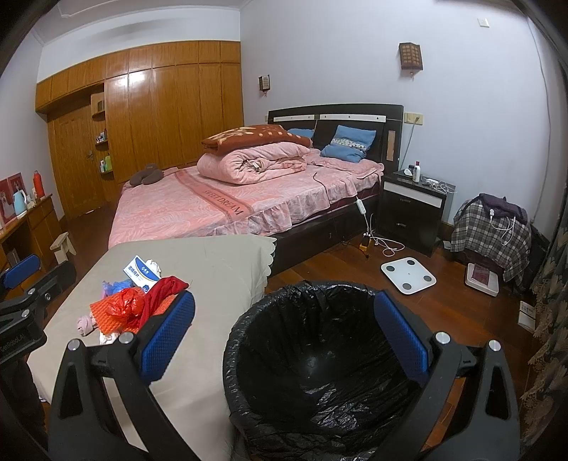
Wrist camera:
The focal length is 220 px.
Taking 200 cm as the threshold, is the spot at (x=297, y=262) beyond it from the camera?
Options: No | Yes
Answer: No
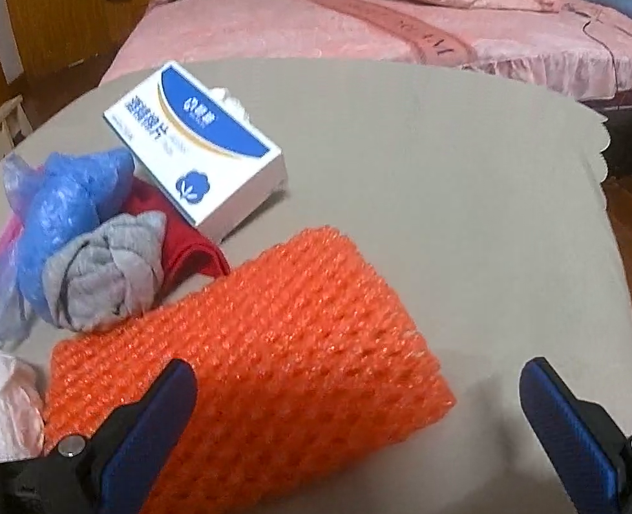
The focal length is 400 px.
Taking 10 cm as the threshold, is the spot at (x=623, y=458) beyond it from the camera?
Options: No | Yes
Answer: No
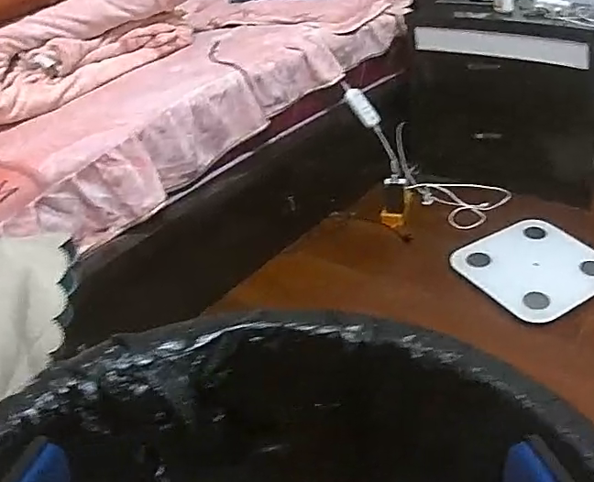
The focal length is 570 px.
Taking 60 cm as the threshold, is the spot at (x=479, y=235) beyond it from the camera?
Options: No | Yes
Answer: Yes
